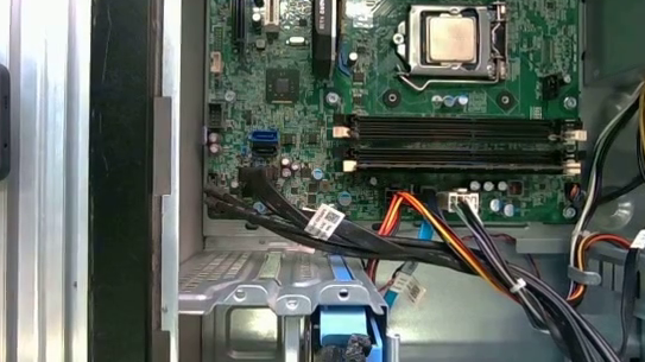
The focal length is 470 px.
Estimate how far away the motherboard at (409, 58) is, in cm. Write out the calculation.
Actual size ~ 24.7 cm
Opposite edges: (208, 58), (580, 58)
Size in pixels = 580 - 208 = 372 px
Distance = focal length * actual size / size in pixels = 470 * 24.7 / 372 = 31.2 cm
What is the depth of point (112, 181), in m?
0.15
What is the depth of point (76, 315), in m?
0.32
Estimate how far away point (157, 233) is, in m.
0.15
